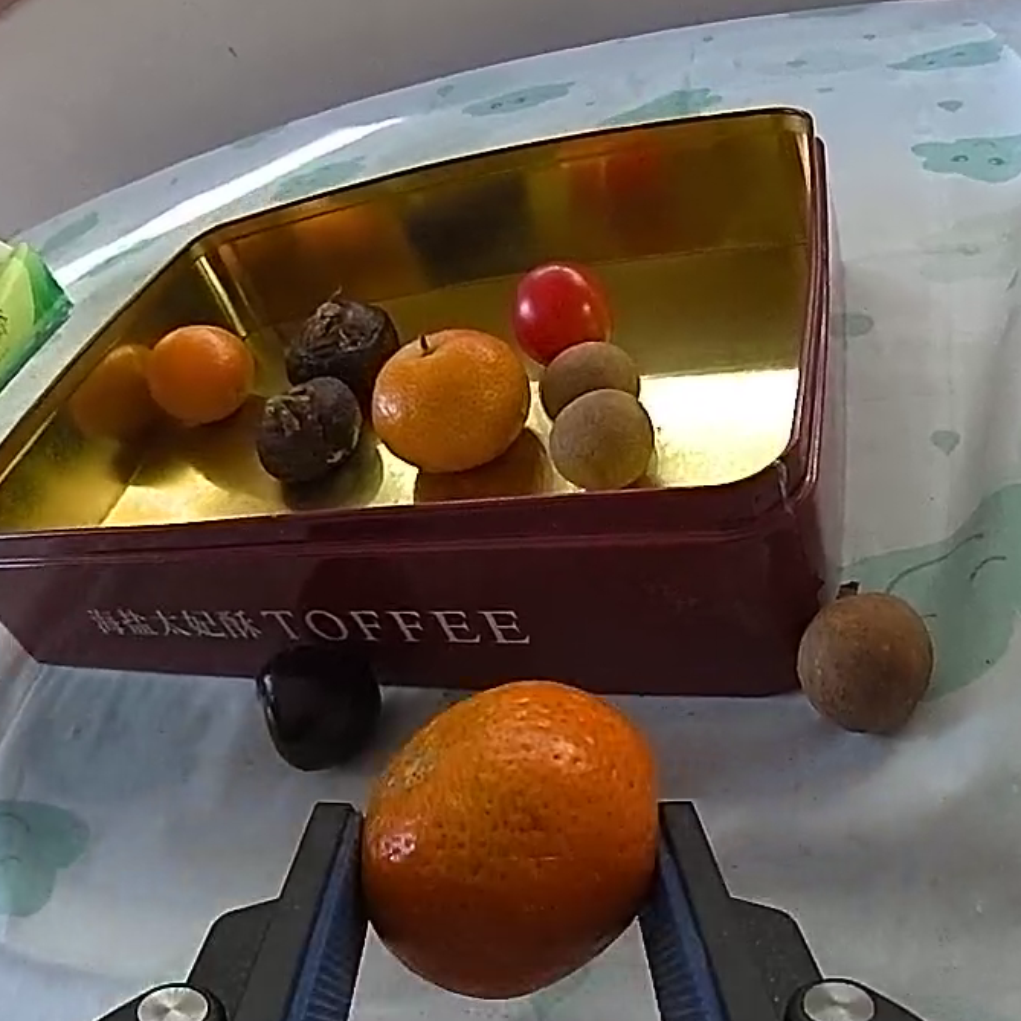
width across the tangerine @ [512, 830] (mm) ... 35
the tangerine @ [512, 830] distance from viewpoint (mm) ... 102
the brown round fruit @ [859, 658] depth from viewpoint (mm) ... 149
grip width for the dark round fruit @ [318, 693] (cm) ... 2.4
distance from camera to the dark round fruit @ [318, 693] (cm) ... 18.7
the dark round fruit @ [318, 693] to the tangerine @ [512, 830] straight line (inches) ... 3.7
